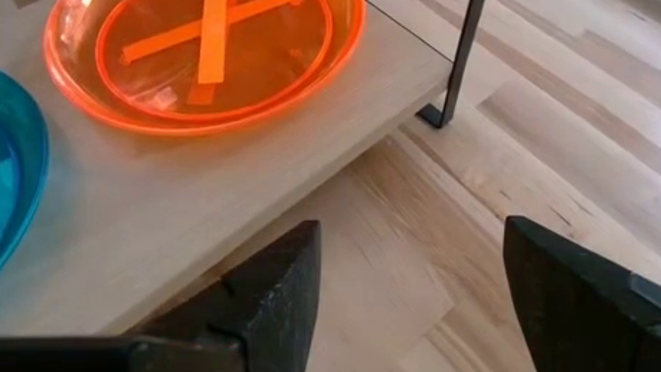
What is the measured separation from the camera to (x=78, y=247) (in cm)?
19.2

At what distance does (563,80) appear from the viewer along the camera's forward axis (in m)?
0.285

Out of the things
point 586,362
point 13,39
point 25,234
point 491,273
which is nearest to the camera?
point 586,362

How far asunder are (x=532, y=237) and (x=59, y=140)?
0.208m

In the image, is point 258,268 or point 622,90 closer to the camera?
point 258,268

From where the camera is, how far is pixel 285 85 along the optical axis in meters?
0.224

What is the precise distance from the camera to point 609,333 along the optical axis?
0.213 feet

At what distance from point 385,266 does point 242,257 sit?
7.0 centimetres

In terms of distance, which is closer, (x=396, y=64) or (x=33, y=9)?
(x=396, y=64)

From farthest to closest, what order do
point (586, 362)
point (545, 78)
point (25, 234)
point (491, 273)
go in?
1. point (545, 78)
2. point (491, 273)
3. point (25, 234)
4. point (586, 362)

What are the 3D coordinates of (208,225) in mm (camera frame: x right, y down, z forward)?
(-48, 15, 194)

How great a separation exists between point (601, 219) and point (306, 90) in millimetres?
166

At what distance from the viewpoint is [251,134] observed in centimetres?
21.5

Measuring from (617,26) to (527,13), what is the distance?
0.062 metres

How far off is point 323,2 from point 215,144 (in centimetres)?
10.0

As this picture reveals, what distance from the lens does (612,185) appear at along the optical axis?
24.6 cm

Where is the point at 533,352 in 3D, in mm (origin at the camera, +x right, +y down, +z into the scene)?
(39, 32, 90)

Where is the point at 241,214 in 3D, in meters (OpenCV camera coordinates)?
(-0.036, 0.011, 0.196)

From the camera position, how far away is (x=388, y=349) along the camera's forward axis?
211mm

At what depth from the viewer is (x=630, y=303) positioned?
6.4 cm

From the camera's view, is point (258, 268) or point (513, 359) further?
point (513, 359)

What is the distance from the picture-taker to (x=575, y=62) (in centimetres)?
29.2

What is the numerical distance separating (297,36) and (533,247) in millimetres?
188
